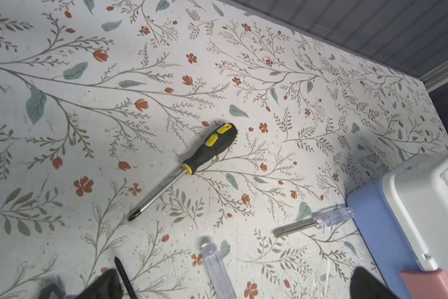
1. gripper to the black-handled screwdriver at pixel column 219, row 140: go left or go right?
left
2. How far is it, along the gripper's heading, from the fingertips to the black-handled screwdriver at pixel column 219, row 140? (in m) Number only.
0.194
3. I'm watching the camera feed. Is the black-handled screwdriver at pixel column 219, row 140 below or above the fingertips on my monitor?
above
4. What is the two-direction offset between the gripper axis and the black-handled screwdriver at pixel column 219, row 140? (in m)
0.015 to the left, then 0.031 down
